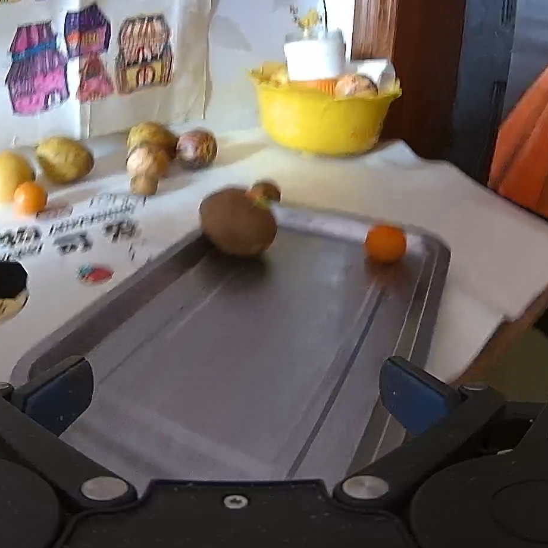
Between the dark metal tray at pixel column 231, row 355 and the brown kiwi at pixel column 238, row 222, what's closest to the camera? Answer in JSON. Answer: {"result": "dark metal tray"}
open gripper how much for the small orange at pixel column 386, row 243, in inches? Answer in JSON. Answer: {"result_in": 1.4}
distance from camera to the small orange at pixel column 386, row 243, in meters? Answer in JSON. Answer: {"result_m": 0.339}
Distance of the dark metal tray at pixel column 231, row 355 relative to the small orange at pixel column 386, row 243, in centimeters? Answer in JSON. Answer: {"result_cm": 15.9}
